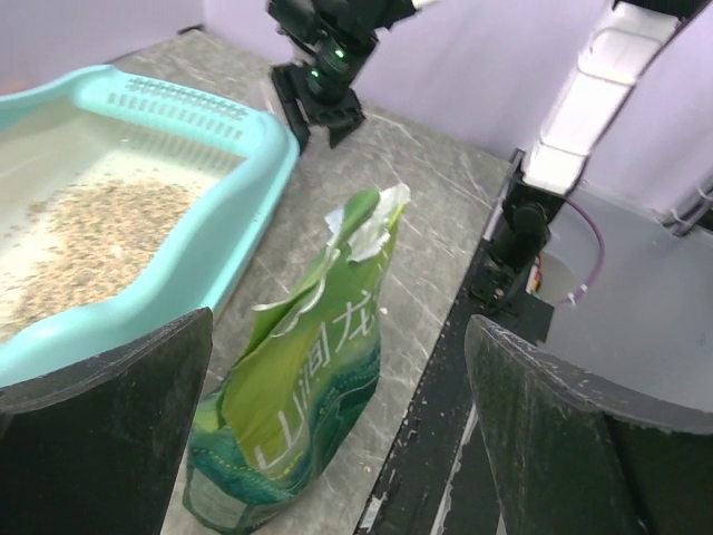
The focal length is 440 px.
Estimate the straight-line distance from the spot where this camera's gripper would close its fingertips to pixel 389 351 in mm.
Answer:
368

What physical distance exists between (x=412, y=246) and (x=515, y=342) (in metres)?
0.51

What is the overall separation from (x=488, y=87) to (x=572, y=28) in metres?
0.15

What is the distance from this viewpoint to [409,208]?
667 mm

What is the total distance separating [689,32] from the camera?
60.3 centimetres

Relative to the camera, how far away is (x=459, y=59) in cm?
75.4

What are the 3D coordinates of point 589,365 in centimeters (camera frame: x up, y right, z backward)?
(-11.8, 29.2, -53.9)

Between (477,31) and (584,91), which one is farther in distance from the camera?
(477,31)

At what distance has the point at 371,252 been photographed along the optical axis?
29.3 cm

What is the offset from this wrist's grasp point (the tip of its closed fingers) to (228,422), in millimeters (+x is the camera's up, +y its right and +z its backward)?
(-51, -51, -45)

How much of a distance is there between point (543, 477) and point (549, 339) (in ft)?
1.68

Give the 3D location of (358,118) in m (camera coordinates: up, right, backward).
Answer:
(0.208, 0.004, -0.596)

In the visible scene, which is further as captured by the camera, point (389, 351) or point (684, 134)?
point (684, 134)

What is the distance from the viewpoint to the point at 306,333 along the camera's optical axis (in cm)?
25.1

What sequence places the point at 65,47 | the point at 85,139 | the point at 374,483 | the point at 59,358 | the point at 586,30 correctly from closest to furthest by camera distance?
the point at 59,358 → the point at 374,483 → the point at 85,139 → the point at 586,30 → the point at 65,47

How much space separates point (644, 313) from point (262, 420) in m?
0.60

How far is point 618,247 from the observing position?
69.1 centimetres

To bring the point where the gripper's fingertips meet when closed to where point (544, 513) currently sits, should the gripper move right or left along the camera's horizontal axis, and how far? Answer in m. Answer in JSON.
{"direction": "right", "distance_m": 0.044}

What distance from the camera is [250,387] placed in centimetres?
20.1

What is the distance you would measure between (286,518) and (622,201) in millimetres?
750

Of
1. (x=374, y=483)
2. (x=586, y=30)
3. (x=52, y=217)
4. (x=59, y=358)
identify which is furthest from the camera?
(x=586, y=30)

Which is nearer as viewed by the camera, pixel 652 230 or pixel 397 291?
pixel 397 291

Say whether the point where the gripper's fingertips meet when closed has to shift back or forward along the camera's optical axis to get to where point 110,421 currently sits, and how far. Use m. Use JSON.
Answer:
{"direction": "back", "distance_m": 0.061}

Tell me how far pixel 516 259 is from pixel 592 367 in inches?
6.44

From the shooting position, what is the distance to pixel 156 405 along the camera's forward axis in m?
0.11

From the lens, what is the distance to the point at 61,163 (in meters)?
0.58

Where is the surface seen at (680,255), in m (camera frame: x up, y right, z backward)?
(0.024, 0.533, -0.707)
